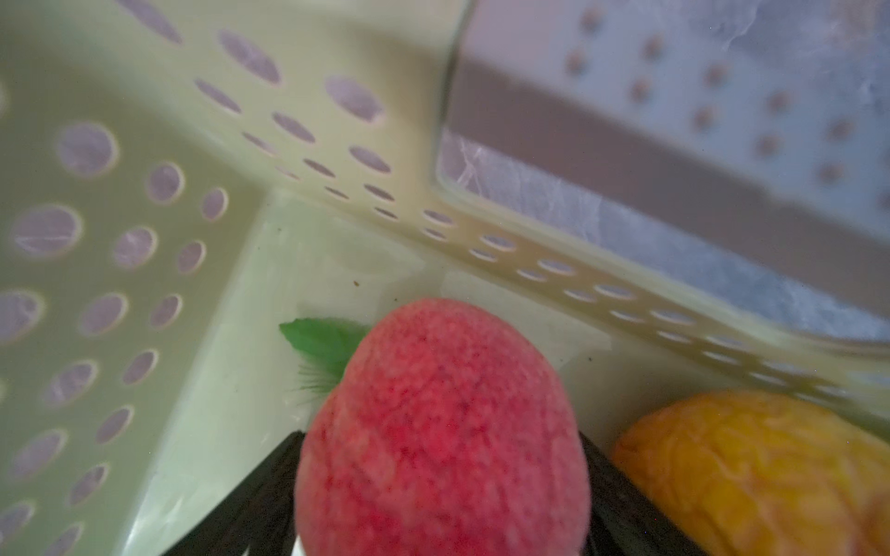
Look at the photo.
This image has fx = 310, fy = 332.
Query: If a printed copy of the photo were rotated by 180 degrees twice, where would the orange fruit at column 765, row 476 be, right or left?
(A) right
(B) left
Result: (A) right
Query: Is the basket at column 226, row 195 neither right of the centre nor in the exact middle of the photo?
(A) yes
(B) no
Result: (A) yes
Query: Does a rightward nudge carry the basket at column 226, row 195 away from the centre or toward the centre of the image?
(A) away from the centre
(B) toward the centre
Result: (B) toward the centre
Query: Which vertical edge of the picture, left or right, is nearest to the orange fruit at column 765, row 476?
(A) right
(B) left
Result: (A) right
